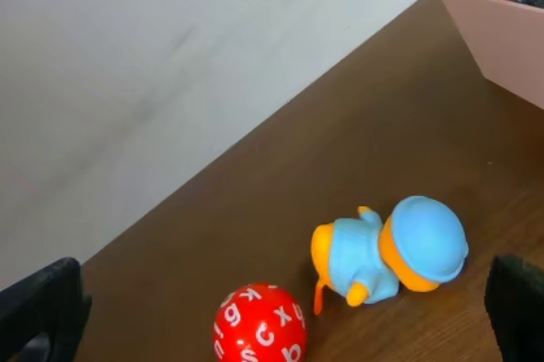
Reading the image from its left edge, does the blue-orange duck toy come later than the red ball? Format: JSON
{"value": "yes"}

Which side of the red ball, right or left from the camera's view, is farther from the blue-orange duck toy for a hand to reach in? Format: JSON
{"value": "left"}

